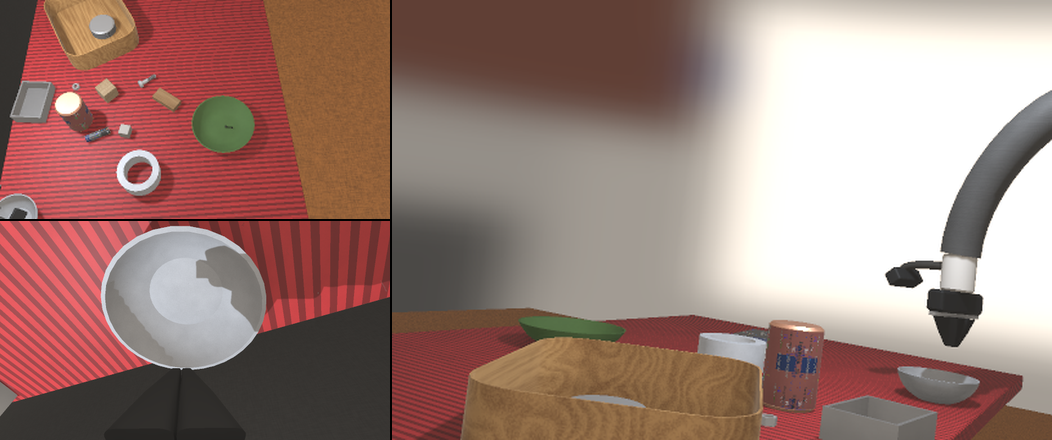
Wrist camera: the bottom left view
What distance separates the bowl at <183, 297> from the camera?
7.3 inches
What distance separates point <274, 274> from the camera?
6.9 inches
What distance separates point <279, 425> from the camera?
14.6 inches
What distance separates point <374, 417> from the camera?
12.8 inches
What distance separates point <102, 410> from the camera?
22.7 inches
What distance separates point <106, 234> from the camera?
6.2 inches
